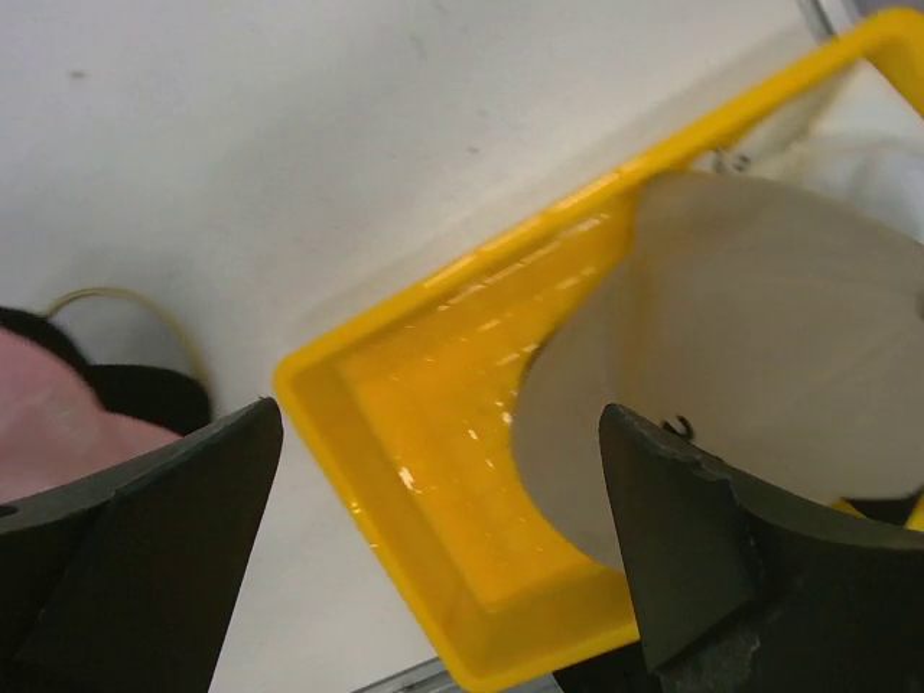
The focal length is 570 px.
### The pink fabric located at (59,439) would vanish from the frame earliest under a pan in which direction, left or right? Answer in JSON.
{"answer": "right"}

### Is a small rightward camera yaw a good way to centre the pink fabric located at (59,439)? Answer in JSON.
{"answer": "no"}

